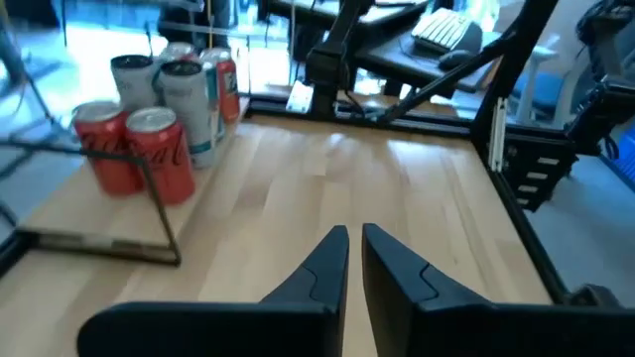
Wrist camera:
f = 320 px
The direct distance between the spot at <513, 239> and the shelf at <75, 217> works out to 64.0 centimetres.
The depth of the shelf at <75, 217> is 41.1 centimetres.
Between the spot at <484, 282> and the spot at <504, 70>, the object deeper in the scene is the spot at <504, 70>.
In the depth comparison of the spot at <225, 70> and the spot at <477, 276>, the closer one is the spot at <477, 276>.
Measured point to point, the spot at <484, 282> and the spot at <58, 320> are 53.4 centimetres apart.
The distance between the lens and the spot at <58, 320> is 35.6 centimetres.
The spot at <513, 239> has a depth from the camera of 51.7 centimetres.
